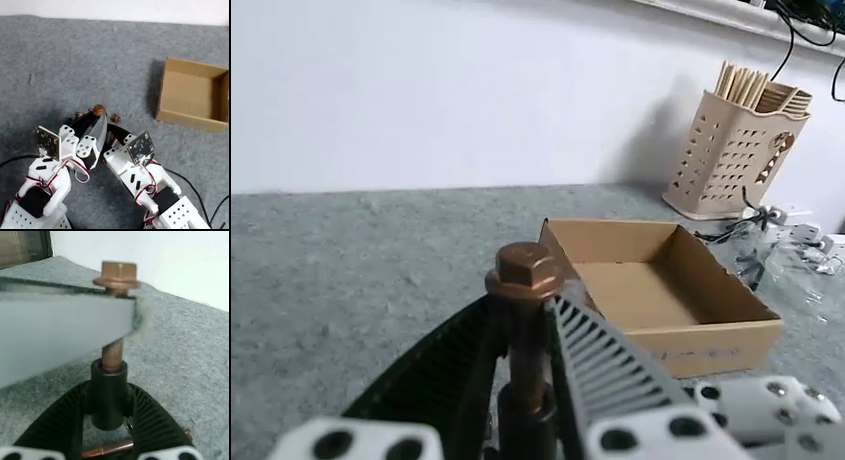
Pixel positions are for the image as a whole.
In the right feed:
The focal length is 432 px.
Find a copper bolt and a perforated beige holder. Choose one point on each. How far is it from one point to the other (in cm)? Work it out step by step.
Copper bolt: pixel (524, 273), depth ~ 11.1 cm
Perforated beige holder: pixel (744, 144), depth ~ 55.9 cm
Gap across the image ~ 29.6 cm
Depth gap = 55.9 - 11.1 = 44.8 cm
Straight-line distance = sqrt(gap across the image**2 + depth gap**2) = sqrt(29.6**2 + 44.8**2) = 53.7 cm
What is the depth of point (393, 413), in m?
0.08
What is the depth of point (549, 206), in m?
0.52
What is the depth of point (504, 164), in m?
0.53
